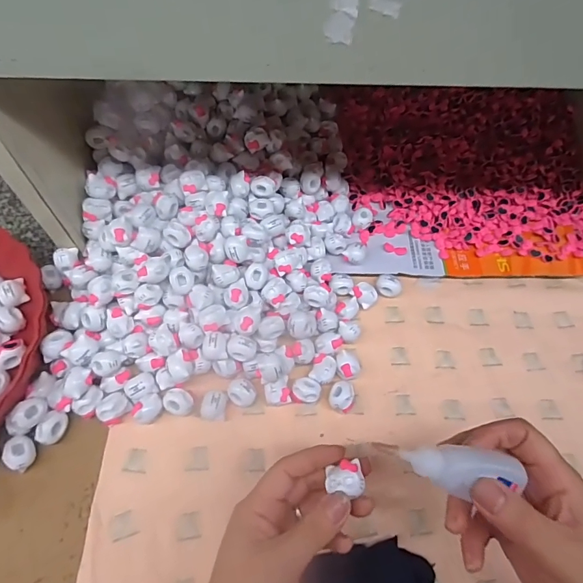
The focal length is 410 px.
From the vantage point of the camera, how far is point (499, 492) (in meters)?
0.224

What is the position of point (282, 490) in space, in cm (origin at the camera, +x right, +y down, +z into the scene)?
(-0.5, 12.9, 27.5)

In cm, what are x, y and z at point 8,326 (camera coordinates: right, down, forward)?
(-25.1, 2.9, 37.2)

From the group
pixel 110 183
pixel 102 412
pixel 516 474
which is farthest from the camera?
pixel 110 183

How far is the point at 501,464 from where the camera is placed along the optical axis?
23.9 cm

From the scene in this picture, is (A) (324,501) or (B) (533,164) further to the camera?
(B) (533,164)

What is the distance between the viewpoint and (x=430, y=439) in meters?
0.356

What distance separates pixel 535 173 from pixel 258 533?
0.456 metres

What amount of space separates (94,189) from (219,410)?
9.04 inches

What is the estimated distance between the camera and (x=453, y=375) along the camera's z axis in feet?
1.263

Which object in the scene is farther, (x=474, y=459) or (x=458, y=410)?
(x=458, y=410)

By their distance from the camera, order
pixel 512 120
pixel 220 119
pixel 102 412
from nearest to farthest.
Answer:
pixel 102 412 < pixel 220 119 < pixel 512 120

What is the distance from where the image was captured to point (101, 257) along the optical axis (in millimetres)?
378

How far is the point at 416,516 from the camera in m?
0.335

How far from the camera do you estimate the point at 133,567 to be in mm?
311

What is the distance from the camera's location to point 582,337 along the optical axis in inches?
15.83

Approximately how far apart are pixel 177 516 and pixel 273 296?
186 millimetres

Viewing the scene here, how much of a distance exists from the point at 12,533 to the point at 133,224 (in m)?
0.253

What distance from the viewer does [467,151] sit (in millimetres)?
489

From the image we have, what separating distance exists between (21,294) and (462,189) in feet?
1.545

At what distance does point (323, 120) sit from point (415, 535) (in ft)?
1.480

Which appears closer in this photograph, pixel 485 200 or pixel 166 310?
pixel 166 310

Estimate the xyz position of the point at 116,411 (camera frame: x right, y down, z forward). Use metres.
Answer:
(-0.143, 0.097, 0.347)
